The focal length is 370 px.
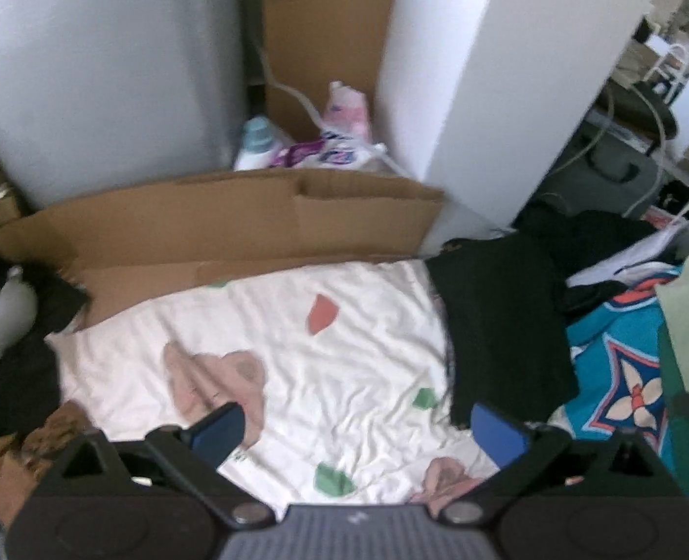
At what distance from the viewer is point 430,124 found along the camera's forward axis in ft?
1.662

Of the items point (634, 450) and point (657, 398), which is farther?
point (657, 398)

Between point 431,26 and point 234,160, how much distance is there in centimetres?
41.6

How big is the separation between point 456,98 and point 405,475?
581mm

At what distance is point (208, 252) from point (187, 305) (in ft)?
0.397

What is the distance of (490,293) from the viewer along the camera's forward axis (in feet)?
1.941

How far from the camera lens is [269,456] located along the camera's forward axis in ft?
1.718

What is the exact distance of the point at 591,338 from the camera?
0.549m

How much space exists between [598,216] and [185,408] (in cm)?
97.6

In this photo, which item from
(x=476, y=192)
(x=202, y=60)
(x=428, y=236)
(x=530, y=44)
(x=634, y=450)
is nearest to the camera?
(x=634, y=450)

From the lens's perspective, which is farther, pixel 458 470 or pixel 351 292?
pixel 351 292

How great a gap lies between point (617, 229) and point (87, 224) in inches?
46.48

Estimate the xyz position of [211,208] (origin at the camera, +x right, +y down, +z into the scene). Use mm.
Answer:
(-234, -128, 595)

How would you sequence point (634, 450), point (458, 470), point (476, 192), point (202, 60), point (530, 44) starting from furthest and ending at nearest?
point (476, 192) → point (458, 470) → point (202, 60) → point (530, 44) → point (634, 450)

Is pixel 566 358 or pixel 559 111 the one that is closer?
pixel 559 111

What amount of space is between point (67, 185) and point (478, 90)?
716 millimetres

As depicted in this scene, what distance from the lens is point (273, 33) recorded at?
23.49 inches

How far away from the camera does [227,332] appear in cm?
62.8

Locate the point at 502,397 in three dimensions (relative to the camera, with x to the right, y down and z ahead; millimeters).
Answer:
(266, 195, 542)

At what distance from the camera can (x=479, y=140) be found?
50.7 cm

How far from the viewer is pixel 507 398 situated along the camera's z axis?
21.39 inches

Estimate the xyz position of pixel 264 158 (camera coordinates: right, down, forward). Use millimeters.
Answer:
(-143, -219, 609)

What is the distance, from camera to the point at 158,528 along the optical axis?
46 millimetres
